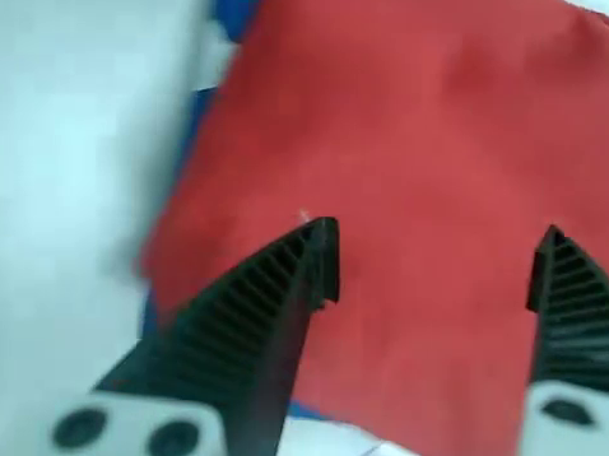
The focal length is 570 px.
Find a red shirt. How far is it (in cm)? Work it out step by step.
Location: (463, 117)
Edge pixels: (343, 419), (585, 10)
Apparent span = √((585 - 343)² + (419 - 10)²) = 475 px
Real span ≈ 16.4 cm
Distance from the camera = focal length · real span / apparent span = 570 · 16.4 / 475 = 19.7 cm
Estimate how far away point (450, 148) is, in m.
0.194
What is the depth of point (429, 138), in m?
0.191
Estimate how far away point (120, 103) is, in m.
0.188
